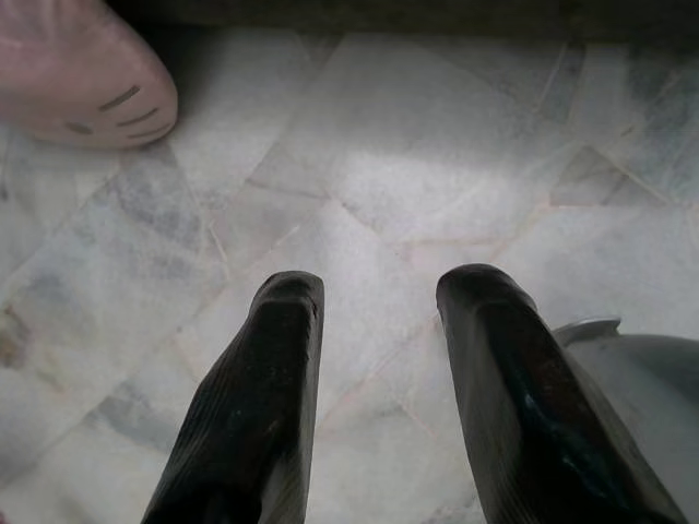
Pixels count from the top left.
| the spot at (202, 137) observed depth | 77 cm |
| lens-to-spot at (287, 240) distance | 71 cm |
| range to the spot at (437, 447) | 64 cm |
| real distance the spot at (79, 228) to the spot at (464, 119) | 71 cm |
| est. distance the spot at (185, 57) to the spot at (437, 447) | 79 cm |
